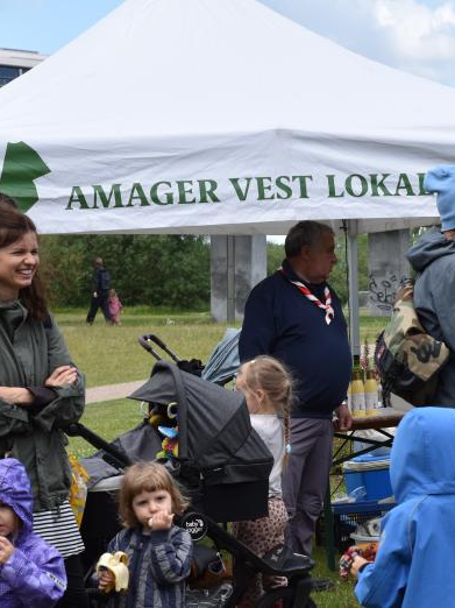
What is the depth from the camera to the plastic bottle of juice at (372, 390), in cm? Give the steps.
Edges: (370, 370), (373, 414)
Actual size across the view ≈ 26.0 cm
Size in pixels = sqrt((373 - 370)^2 + (414 - 370)^2) = 44 px
Focal length ≈ 1150 px
Depth = focal length * actual size / size in pixels = 1150 * 26.0 / 44 = 679.5 cm
